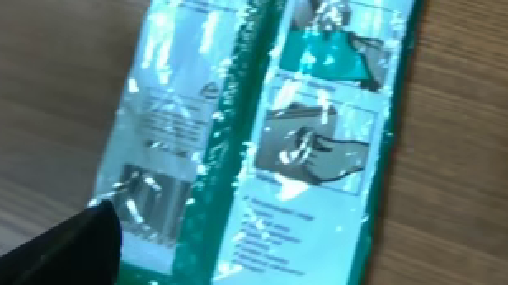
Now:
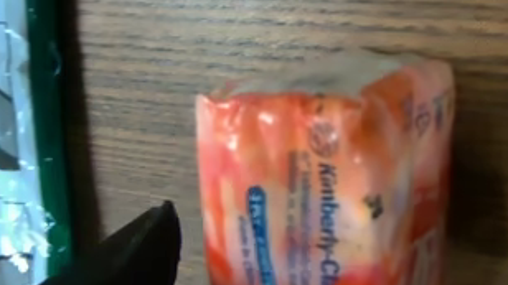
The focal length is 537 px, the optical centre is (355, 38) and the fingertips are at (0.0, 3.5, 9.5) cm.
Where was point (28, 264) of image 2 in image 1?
[366, 149]
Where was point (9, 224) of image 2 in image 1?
[360, 123]
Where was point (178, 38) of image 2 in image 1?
[484, 50]
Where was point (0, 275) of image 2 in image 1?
[345, 152]
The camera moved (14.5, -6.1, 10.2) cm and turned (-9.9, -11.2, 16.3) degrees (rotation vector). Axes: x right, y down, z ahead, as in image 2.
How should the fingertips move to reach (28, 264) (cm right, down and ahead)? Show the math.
In image 1: (366, 149)
Lens distortion: small
With the camera's turn undone = (366, 149) rotated by (9.9, 11.2, -16.3) degrees = (489, 35)
Shift in x = 489 - 28 = 461 px
Pixels from centre = 489 - 355 = 134 px
Depth = (focal length * move right - pixels from centre * move ahead) / shift = (537 * 14.5 - 134 * 10.2) / 461 = (7786.5 - 1366.8) / 461 = 6419.7 / 461 = 13.9 cm
Right of the camera = (x - centre x) * depth / focal length = (28 - 355) * 13.9 / 537 = -8.5 cm
Down from the camera = (y - centre y) * depth / focal length = (264 - 38) * 13.9 / 537 = 5.8 cm
From the fingertips = (right, down, depth) - fingertips = (-8.5, 5.8, 13.9) - (0.0, 3.5, 9.5) = (-8.5, 2.3, 4.4) cm
Between the fingers? no
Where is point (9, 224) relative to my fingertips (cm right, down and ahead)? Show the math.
In image 1: (360, 123)
Lens distortion: small
With the camera's turn undone = (360, 123) rotated by (9.9, 11.2, -16.3) degrees = (476, 11)
Shift in x = 476 - 9 = 467 px
Pixels from centre = 476 - 355 = 121 px
Depth = (focal length * move right - pixels from centre * move ahead) / shift = (537 * 14.5 - 121 * 10.2) / 467 = (7786.5 - 1234.2) / 467 = 6552.3 / 467 = 14.0 cm
Right of the camera: about -9.2 cm
Down from the camera: about 4.9 cm
From the fingertips = (right, down, depth) - fingertips = (-9.2, 4.9, 14.0) - (0.0, 3.5, 9.5) = (-9.2, 1.4, 4.5) cm
Between the fingers? no
